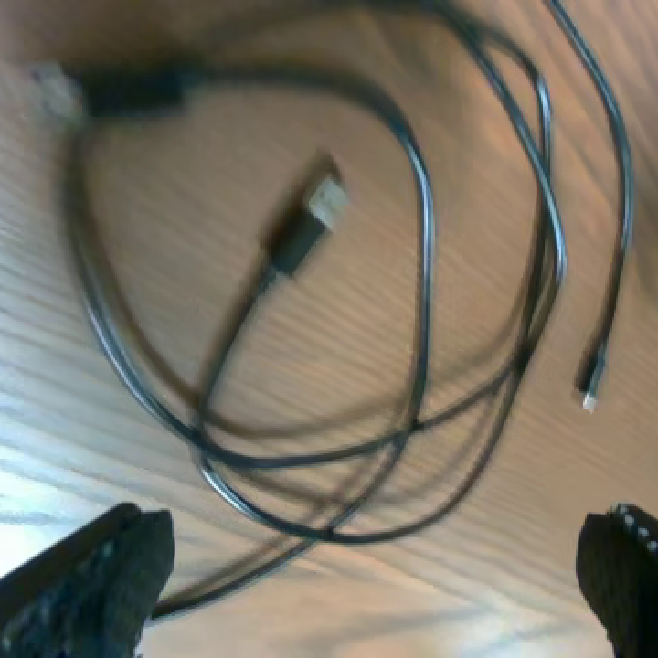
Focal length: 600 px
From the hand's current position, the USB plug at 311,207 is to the left.
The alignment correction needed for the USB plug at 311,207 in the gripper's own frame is 0.8 in to the left and 0.9 in up.
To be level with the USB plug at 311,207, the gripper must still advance 4.8 in.
